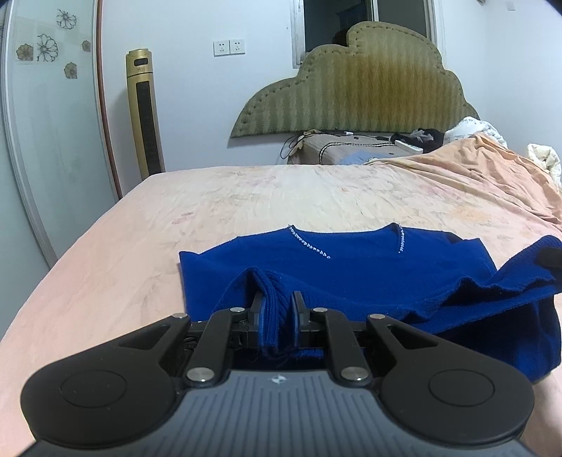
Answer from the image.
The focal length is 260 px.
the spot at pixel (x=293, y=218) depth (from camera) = 47.7 centimeters
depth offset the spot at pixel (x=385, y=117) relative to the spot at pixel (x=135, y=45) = 47.7 centimeters
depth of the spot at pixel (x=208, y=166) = 147.7 centimeters
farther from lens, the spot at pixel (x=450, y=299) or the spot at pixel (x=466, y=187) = The spot at pixel (x=466, y=187)
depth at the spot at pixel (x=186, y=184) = 66.1 centimeters
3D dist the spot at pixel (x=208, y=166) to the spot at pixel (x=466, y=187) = 132.0 centimeters
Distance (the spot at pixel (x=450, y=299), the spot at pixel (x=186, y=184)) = 64.0 centimeters
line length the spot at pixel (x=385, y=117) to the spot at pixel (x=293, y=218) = 142.6 centimeters
